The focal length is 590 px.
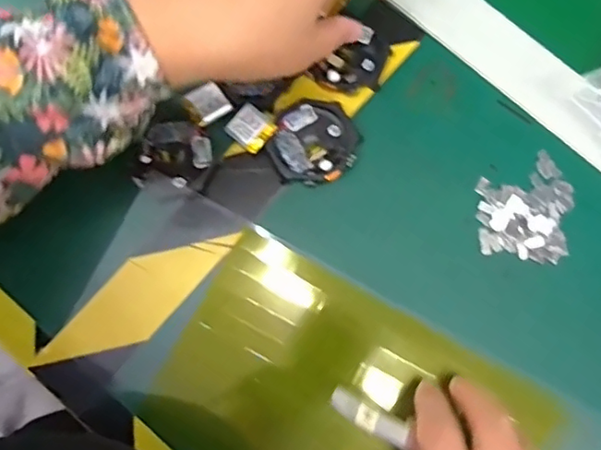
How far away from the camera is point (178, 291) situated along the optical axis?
1.119 ft

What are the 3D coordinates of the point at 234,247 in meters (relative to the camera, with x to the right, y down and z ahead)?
(-0.038, 0.013, 0.345)

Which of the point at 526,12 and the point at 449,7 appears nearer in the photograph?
the point at 449,7

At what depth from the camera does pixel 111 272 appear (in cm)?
34.6

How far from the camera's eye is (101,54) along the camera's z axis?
256mm

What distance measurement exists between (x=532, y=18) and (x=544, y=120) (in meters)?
0.165

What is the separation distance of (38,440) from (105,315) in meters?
0.091

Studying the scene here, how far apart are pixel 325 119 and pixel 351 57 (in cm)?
4.5

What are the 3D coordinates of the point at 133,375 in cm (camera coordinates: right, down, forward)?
(-9.2, 8.3, 33.2)

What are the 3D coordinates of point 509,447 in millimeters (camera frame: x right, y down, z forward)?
(94, 101, 262)

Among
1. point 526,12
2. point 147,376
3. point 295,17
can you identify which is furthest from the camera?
point 526,12

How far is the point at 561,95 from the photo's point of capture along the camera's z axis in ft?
1.111

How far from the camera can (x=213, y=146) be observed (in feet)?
1.156

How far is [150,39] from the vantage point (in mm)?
263

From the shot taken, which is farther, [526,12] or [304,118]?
[526,12]

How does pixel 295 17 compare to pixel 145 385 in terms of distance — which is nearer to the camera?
pixel 295 17

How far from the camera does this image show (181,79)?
27.8cm

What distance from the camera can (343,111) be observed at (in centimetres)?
35.7

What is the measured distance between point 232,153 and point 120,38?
10.8cm

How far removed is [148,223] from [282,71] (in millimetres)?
118

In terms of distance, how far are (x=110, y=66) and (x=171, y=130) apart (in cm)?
9.4

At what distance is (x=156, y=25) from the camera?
10.43 inches

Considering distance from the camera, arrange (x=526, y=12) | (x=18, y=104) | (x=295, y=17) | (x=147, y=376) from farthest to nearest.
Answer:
(x=526, y=12), (x=147, y=376), (x=295, y=17), (x=18, y=104)
